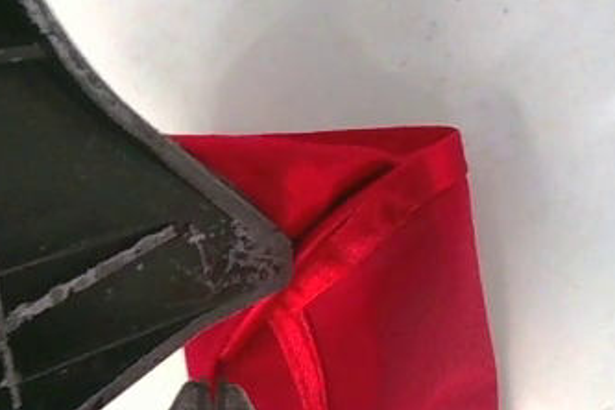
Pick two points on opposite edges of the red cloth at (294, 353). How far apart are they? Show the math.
True span ≈ 7.3 cm
Endpoints: (187, 359), (489, 344)
Span in pixels = √((489 − 187)² + (359 − 344)²) = 302 px
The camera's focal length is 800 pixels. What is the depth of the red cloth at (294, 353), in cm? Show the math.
Depth = focal length × true span / span in pixels = 800 × 7.3 / 302 = 19.3 cm
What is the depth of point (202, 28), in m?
0.219
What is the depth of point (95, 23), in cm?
23.4
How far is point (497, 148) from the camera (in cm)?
18.7
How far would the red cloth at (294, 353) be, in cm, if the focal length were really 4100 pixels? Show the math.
Depth = focal length × true span / span in pixels = 4100 × 7.3 / 302 = 99.1 cm
